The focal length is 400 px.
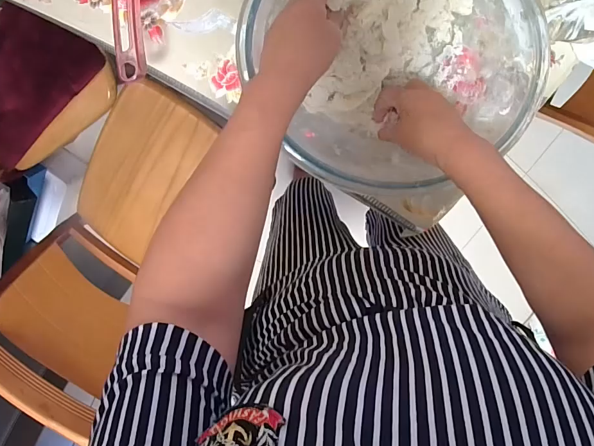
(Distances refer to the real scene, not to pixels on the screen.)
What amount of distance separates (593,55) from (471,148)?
312 millimetres

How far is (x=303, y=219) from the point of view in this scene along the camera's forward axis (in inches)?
27.80

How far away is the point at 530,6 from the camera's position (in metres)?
0.305

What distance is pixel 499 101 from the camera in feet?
1.279

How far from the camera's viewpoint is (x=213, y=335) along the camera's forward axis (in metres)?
0.250

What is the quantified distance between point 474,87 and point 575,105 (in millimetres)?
343

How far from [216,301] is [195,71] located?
0.322 m

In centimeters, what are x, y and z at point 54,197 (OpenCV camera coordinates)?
(-79.0, -11.3, 110.2)

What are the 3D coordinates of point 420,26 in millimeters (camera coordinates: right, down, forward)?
(122, -219, 378)

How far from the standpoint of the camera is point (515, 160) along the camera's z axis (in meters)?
1.180

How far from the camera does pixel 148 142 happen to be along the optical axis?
801 millimetres

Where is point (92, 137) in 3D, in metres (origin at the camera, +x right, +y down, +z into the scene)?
(-0.690, -0.301, 1.169)

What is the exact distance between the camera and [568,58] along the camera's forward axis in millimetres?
408

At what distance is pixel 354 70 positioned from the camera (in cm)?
40.0

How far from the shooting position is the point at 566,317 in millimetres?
237
